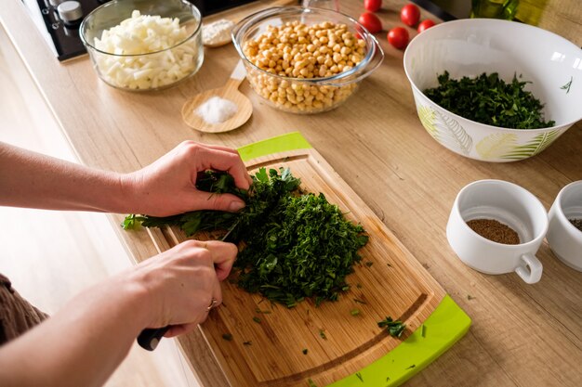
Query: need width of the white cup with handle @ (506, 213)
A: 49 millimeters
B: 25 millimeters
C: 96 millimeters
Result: C
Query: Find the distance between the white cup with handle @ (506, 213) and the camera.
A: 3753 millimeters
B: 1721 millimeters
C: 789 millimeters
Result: C
